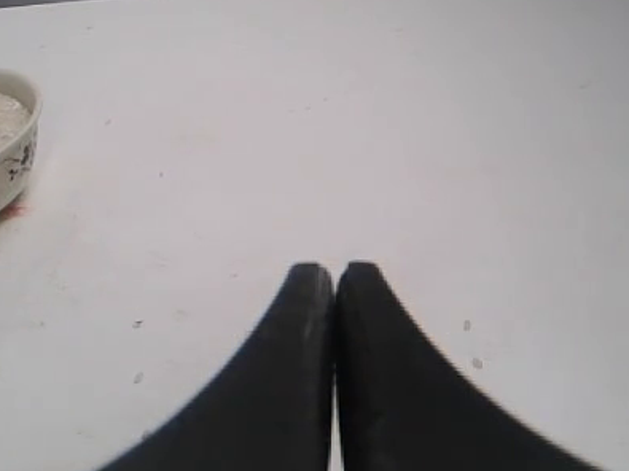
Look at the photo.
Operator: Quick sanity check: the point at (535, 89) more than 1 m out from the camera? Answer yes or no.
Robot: No.
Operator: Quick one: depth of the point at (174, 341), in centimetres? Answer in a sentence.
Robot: The camera sees the point at (174, 341) at a depth of 35.9 cm.
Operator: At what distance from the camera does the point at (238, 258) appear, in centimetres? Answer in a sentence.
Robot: In camera coordinates, the point at (238, 258) has a depth of 39.6 cm.
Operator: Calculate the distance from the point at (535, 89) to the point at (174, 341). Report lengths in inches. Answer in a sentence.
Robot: Taking depth into account, the point at (535, 89) and the point at (174, 341) are 11.0 in apart.
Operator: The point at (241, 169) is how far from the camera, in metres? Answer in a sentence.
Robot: The distance from the camera to the point at (241, 169) is 0.452 m.
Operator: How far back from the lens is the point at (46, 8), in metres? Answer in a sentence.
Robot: From the lens, the point at (46, 8) is about 0.641 m away.
